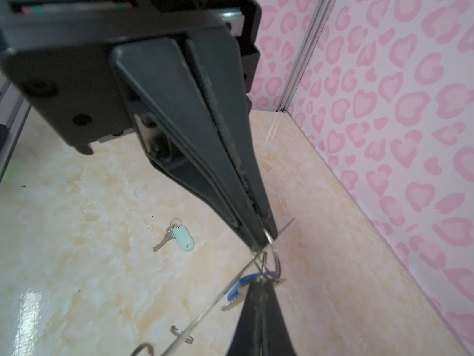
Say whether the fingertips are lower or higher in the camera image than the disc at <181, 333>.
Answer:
higher
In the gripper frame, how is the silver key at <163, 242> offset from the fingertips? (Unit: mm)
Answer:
left 162 mm, down 148 mm, forward 188 mm
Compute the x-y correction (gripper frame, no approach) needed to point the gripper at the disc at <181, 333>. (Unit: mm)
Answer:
left 105 mm, down 203 mm
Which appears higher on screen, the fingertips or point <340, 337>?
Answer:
the fingertips
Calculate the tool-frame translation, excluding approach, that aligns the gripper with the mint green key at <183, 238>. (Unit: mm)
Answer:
left 134 mm, down 152 mm
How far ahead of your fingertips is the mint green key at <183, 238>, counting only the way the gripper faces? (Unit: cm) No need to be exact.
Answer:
20 cm
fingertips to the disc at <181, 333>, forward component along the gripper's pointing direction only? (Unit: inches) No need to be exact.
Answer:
3 in
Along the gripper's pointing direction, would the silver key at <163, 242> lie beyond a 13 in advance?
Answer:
no
